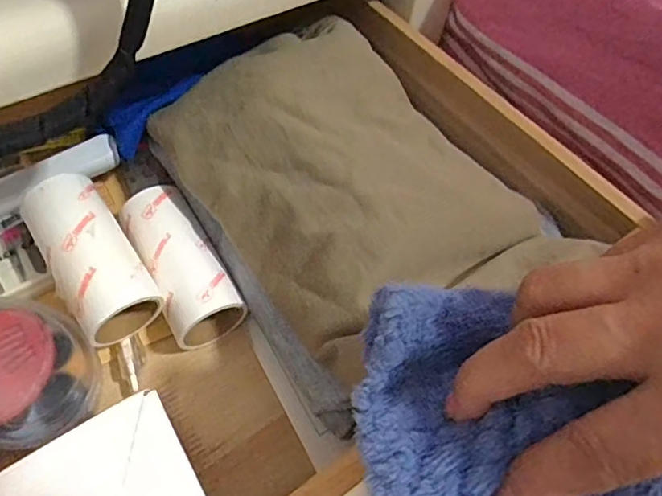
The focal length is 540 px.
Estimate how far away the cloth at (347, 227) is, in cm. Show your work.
Endpoints: (148, 124), (604, 248)
Real size ≈ 29.2 cm
Apparent size = √((604 - 148)² + (248 - 124)²) = 473 px
Distance = focal length · real size / apparent size = 540 · 29.2 / 473 = 33.3 cm
